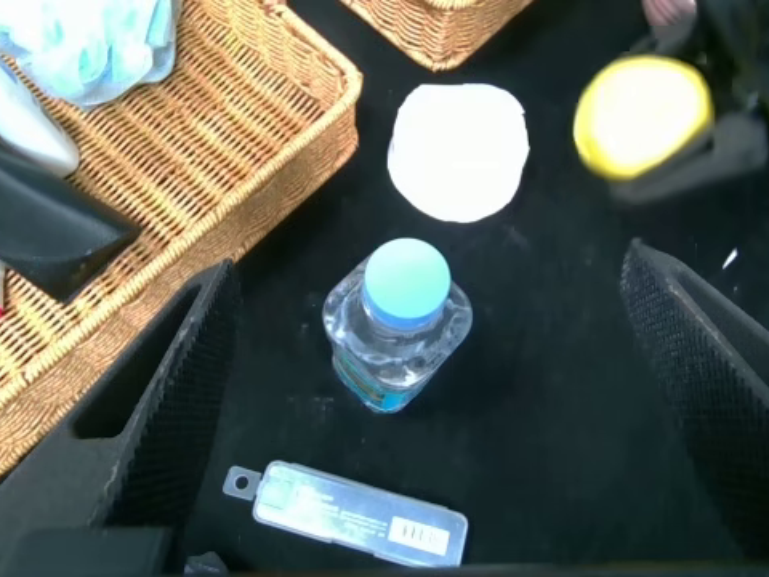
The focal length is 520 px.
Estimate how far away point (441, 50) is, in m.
0.40
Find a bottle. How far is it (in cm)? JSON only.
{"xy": [396, 305], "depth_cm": 18.4}
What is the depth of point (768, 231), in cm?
39.7
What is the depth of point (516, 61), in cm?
43.2
